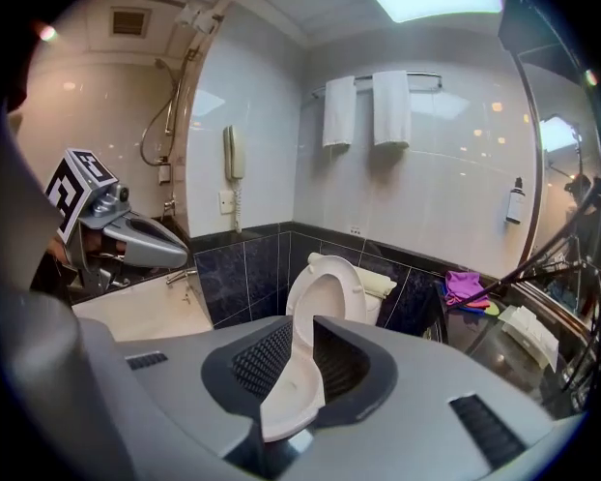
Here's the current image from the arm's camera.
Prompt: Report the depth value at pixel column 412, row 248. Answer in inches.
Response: 20.3

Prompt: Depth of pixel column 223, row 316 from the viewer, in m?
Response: 0.667

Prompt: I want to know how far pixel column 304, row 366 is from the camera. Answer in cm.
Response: 53.7

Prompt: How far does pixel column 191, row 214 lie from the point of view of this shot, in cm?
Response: 46.3

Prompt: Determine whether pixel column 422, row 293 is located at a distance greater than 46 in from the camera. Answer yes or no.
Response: no

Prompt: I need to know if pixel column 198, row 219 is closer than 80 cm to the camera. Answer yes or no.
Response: yes

